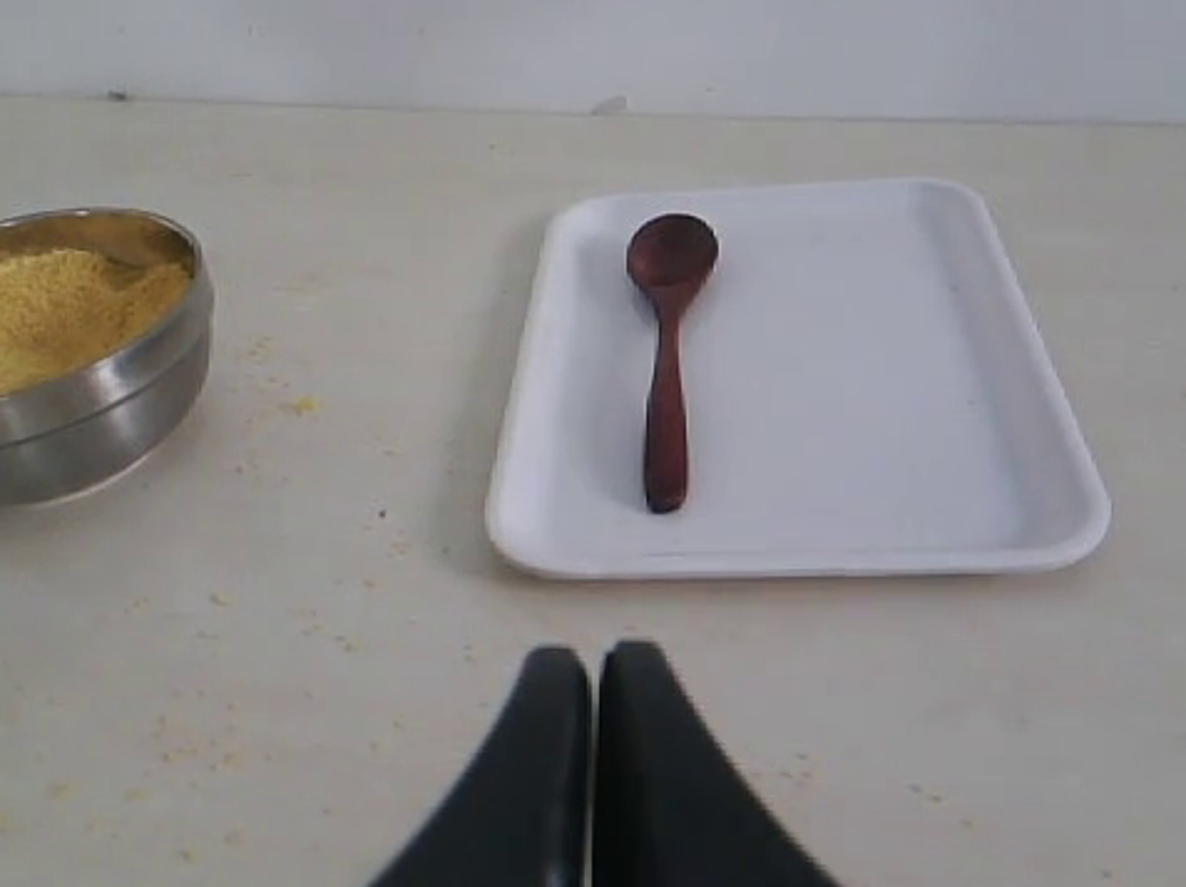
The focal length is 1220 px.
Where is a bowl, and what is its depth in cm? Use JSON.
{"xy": [55, 438], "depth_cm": 40.3}
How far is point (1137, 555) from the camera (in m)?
0.377
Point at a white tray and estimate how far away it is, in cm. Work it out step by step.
Pixel: (886, 426)
Edges: (512, 385), (1052, 373)
Size in the image = sqrt((1052 - 512)**2 + (385 - 373)**2) = 540 px
Real size ~ 19.6 cm
Distance = focal length * real size / size in the image = 1220 * 19.6 / 540 = 44.3 cm
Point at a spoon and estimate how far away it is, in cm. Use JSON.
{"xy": [670, 247], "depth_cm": 52.9}
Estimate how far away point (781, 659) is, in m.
0.355
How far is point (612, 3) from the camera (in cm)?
65.2
